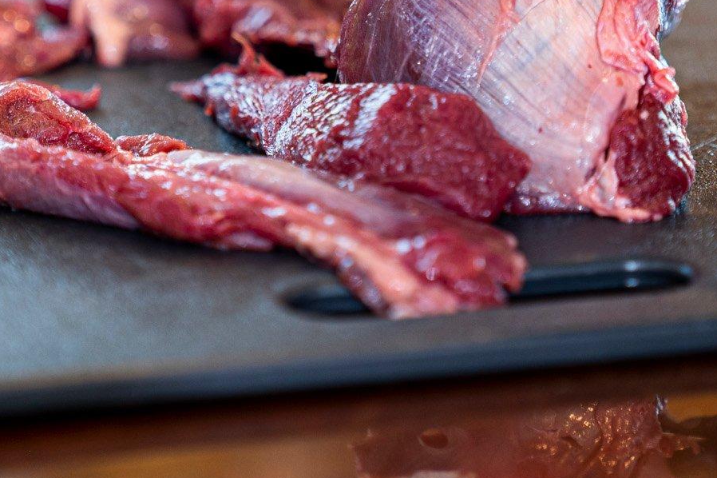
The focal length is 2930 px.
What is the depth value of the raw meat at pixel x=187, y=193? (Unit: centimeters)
65.6 cm
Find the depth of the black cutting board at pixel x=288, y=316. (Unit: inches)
24.3 in
